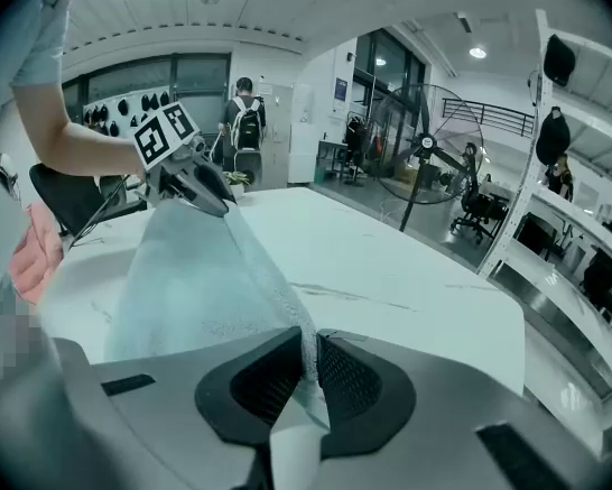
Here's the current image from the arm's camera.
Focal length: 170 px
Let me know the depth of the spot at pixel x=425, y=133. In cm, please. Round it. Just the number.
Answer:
79
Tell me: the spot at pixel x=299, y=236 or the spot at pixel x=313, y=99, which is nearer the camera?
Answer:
spot at pixel x=299, y=236
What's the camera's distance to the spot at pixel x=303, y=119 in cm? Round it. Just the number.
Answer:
246
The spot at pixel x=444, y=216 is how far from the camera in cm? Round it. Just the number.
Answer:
210
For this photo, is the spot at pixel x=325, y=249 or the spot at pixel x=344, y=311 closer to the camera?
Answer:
spot at pixel x=344, y=311
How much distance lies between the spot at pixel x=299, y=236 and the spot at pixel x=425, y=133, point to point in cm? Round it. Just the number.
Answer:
110
